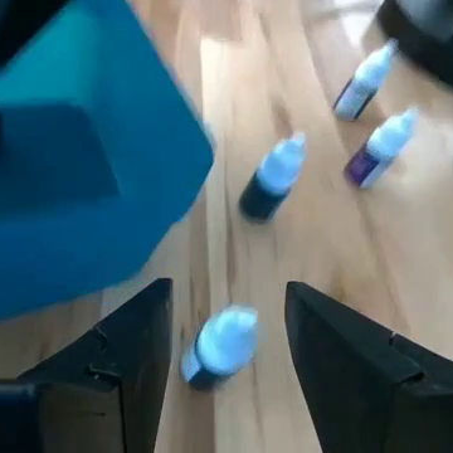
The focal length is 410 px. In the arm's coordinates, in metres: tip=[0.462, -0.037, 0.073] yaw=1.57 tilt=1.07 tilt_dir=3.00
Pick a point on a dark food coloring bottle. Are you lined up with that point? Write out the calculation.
Dark food coloring bottle: at (274, 178)
Where the gripper would land if lowered straight down: (218, 332)
Gap right in the image ≈ 0.028 m
Gap up in the image ≈ 0.075 m
Image right, in the arm's axes = (cos(yaw), sin(yaw)) = (cos(1.57), sin(1.57)) = (0.001, 1.000)
Image up, in the arm's axes = (-sin(yaw), cos(yaw)) = (-1.000, 0.001)
Move = gap right × image right + gap up × image up = 0.028 × (0.001, 1.000) + 0.075 × (-1.000, 0.001) = (-0.075, 0.028) m
Goal = tip + move = (0.462, -0.037) + (-0.075, 0.028) = (0.387, -0.009) m
Distance to move = √((-0.075)² + 0.028²) = 0.080 m
Lined up (within 0.02 m)? 0.080 ≥ 0.02, so no
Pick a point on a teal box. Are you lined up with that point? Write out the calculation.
Teal box: at (37, 219)
Where the gripper would land if lowered straight down: (218, 332)
Gap right in the image ≈ -0.055 m
Gap up in the image ≈ 0.015 m
Image right, in the arm's axes = (cos(yaw), sin(yaw)) = (cos(1.57), sin(1.57)) = (0.001, 1.000)
Image up, in the arm's axes = (-sin(yaw), cos(yaw)) = (-1.000, 0.001)
Move = gap right × image right + gap up × image up = -0.055 × (0.001, 1.000) + 0.015 × (-1.000, 0.001) = (-0.015, -0.055) m
Goal = tip + move = (0.462, -0.037) + (-0.015, -0.055) = (0.447, -0.092) m
Distance to move = √((-0.015)² + (-0.055)²) = 0.057 m
Lined up (within 0.02 m)? 0.057 ≥ 0.02, so no
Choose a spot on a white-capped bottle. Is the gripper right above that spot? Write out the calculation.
White-capped bottle: at (361, 88)
Where the gripper would land if lowered straight down: (218, 332)
Gap right in the image ≈ 0.097 m
Gap up in the image ≈ 0.173 m
Image right, in the arm's axes = (cos(yaw), sin(yaw)) = (cos(1.57), sin(1.57)) = (0.001, 1.000)
Image up, in the arm's axes = (-sin(yaw), cos(yaw)) = (-1.000, 0.001)
Move = gap right × image right + gap up × image up = 0.097 × (0.001, 1.000) + 0.173 × (-1.000, 0.001) = (-0.173, 0.097) m
Goal = tip + move = (0.462, -0.037) + (-0.173, 0.097) = (0.289, 0.060) m
Distance to move = √((-0.173)² + 0.097²) = 0.198 m
Lined up (within 0.02 m)? 0.198 ≥ 0.02, so no
